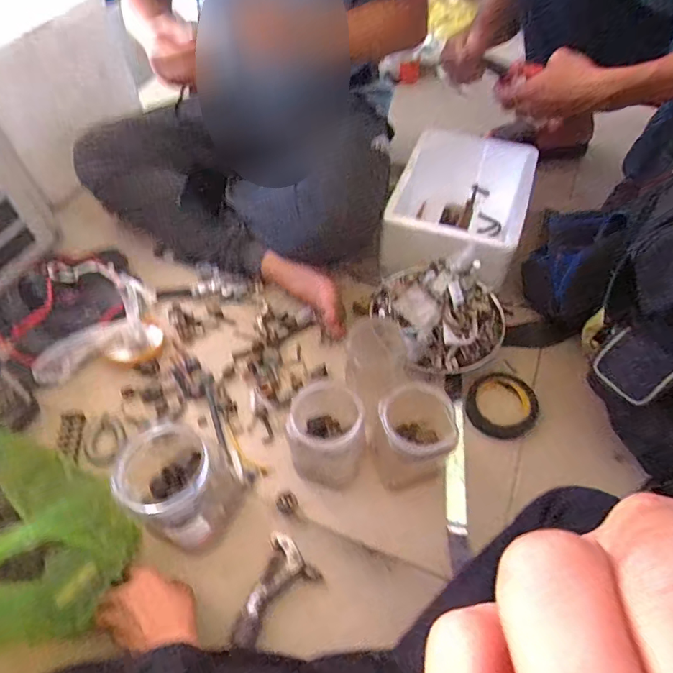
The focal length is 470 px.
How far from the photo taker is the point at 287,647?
55.8 centimetres

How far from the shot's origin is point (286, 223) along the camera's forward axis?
34.53 inches

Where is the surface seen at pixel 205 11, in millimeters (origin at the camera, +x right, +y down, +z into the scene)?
(-239, -592, 859)

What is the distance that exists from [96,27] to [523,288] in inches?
42.63

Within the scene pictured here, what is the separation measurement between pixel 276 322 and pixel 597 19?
32.36 inches

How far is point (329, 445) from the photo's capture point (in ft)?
1.891

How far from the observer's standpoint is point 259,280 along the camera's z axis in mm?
890

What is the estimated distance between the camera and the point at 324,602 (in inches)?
23.55

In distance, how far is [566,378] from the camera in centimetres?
73.2

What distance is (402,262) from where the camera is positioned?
859 mm

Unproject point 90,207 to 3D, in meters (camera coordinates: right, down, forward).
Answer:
(-0.554, -0.290, 1.059)

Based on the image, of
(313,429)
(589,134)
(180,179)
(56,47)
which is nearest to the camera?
(313,429)

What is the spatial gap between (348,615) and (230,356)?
1.392 ft

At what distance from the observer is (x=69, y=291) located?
2.698 feet

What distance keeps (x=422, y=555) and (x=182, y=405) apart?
0.417 metres

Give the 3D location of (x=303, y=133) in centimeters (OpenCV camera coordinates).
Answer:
(-6.2, -38.3, 88.7)

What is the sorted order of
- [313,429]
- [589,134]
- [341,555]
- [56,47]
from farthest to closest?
[589,134], [56,47], [313,429], [341,555]

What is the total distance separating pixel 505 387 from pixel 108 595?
59.9 cm

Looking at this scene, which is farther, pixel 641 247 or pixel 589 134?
pixel 589 134

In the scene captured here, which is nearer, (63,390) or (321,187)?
(63,390)

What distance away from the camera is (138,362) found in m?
0.775

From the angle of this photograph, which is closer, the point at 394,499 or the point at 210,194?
the point at 394,499

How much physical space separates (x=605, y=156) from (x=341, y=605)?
41.94 inches
